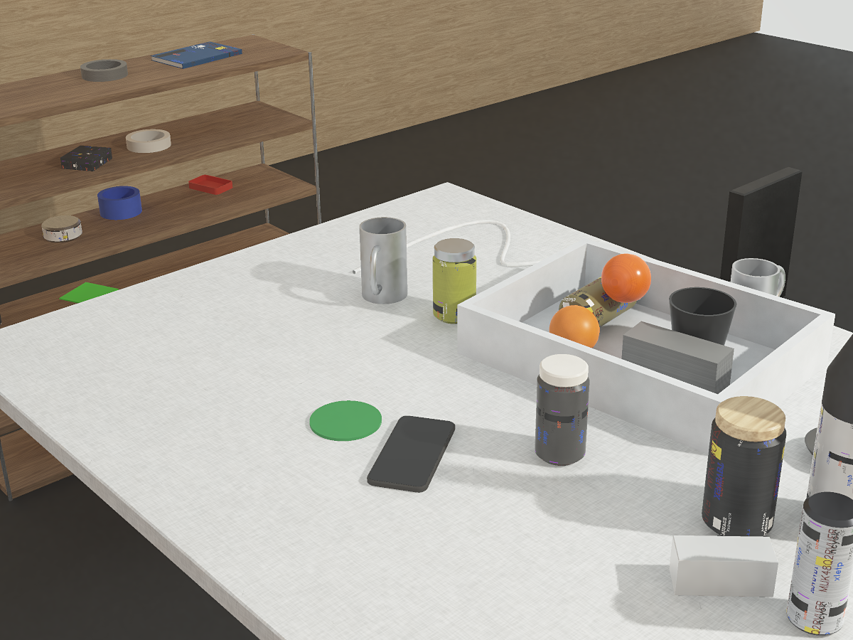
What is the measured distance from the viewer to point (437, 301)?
1.715 meters

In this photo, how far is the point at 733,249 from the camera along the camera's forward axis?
3.304 meters

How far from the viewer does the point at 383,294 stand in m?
1.779

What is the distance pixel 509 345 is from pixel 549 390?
0.230m

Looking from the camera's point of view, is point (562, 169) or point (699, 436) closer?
point (699, 436)

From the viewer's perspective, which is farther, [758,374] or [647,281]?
[647,281]

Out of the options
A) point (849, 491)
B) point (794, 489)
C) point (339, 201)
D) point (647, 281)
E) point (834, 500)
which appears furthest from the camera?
point (339, 201)

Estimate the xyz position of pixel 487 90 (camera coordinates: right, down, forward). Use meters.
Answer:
(0.275, -1.027, 5.331)

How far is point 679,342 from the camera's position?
1.545 m

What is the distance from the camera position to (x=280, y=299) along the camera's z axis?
5.927ft

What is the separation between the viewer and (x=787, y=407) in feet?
4.944

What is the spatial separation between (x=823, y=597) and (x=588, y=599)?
0.732ft

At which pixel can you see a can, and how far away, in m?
[822,564], 1.093 m

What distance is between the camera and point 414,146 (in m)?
4.854

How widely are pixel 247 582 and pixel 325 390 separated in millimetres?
392

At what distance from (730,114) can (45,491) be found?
3555 millimetres

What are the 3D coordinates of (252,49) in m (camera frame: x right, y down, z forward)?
(-0.415, -0.646, 2.841)

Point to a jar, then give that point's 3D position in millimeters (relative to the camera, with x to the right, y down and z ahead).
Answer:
(561, 409), at (154, 102, 1354)

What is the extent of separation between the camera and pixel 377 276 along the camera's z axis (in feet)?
5.794
